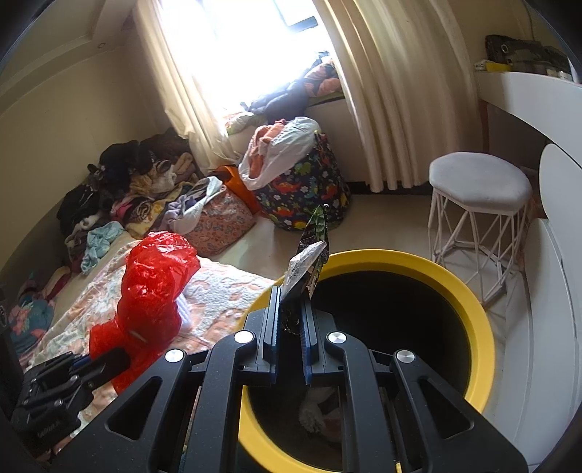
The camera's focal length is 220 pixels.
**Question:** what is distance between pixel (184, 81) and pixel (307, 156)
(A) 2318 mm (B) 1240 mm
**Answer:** (B) 1240 mm

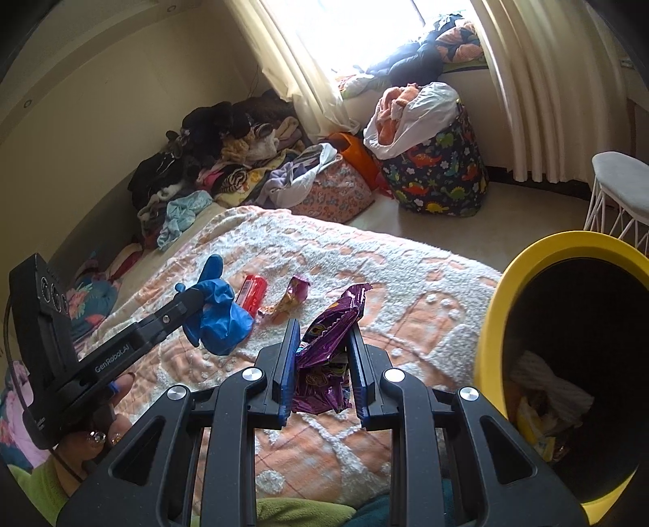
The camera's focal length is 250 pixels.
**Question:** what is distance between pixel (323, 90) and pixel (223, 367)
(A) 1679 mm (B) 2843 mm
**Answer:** (A) 1679 mm

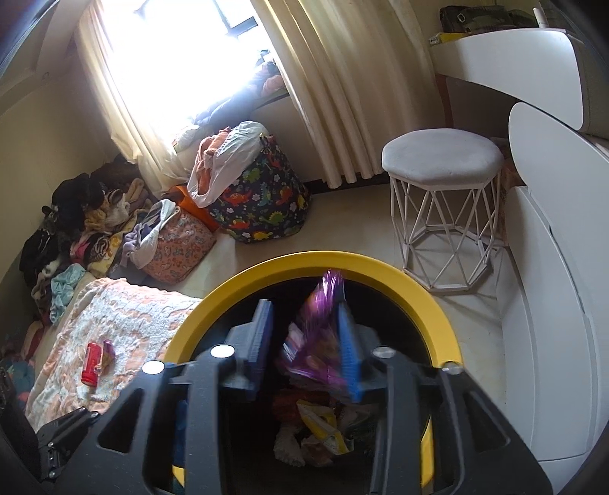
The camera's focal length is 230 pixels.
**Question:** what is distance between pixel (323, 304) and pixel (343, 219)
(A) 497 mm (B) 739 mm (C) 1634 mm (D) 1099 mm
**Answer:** (D) 1099 mm

